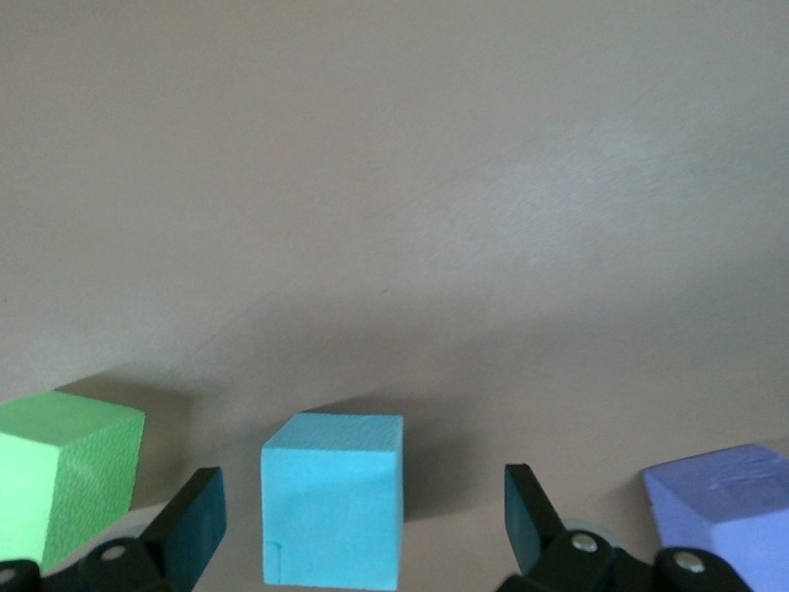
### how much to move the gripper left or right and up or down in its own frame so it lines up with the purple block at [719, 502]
0.155m to the right, 0.037m down.

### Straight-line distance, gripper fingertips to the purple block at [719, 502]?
0.165m.

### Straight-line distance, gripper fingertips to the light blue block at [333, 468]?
0.048m.

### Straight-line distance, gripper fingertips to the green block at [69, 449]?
0.155m.

